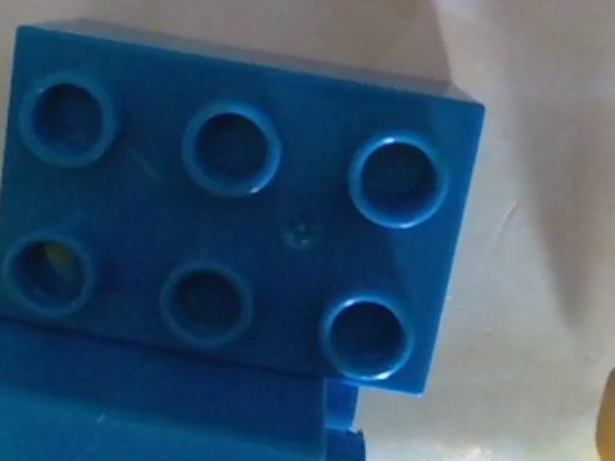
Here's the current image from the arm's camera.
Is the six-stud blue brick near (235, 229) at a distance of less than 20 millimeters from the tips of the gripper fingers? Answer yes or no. No
